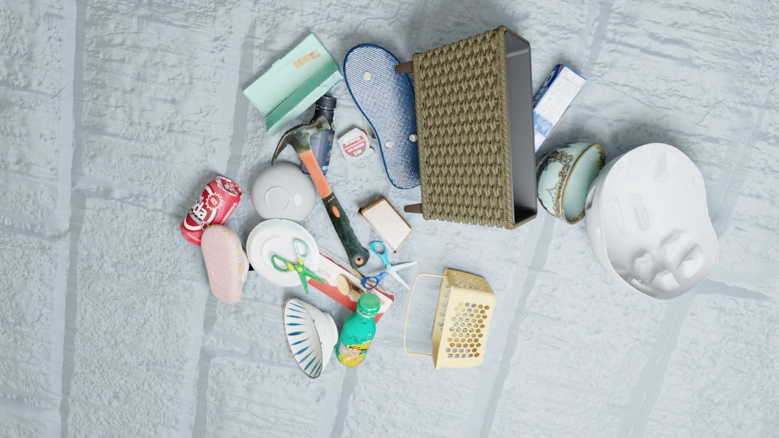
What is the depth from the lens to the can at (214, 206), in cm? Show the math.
Edges: (232, 180), (190, 242)
Real size parallel to the image plane: about 15.6 cm
Size in the image = sqrt((232 - 190)^2 + (242 - 180)^2) = 75 px
Focal length: about 560 px
Depth = focal length * real size / size in the image = 560 * 15.6 / 75 = 116.5 cm
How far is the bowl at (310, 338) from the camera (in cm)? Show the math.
Edges: (310, 304), (310, 377)
Real size parallel to the image plane: about 15.8 cm
Size in the image = 377 - 304 = 73 px
Depth = focal length * real size / size in the image = 560 * 15.8 / 73 = 121.2 cm
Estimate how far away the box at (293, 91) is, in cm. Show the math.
Edges: (259, 112), (329, 53)
Real size parallel to the image plane: about 17.7 cm
Size in the image = sqrt((329 - 259)^2 + (112 - 53)^2) = 92 px
Depth = focal length * real size / size in the image = 560 * 17.7 / 92 = 107.7 cm
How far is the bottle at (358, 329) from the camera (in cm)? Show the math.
Edges: (374, 294), (343, 364)
Real size parallel to the image plane: about 16.0 cm
Size in the image = sqrt((374 - 343)^2 + (364 - 294)^2) = 77 px
Depth = focal length * real size / size in the image = 560 * 16.0 / 77 = 116.4 cm
